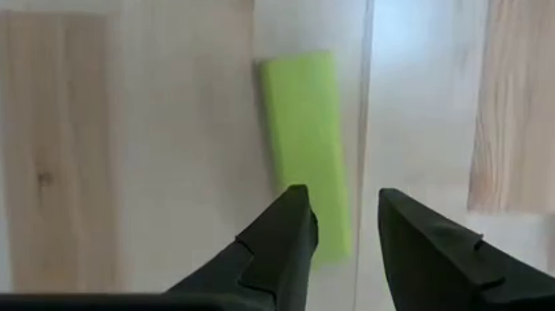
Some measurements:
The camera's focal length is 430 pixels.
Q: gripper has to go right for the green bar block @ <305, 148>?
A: no
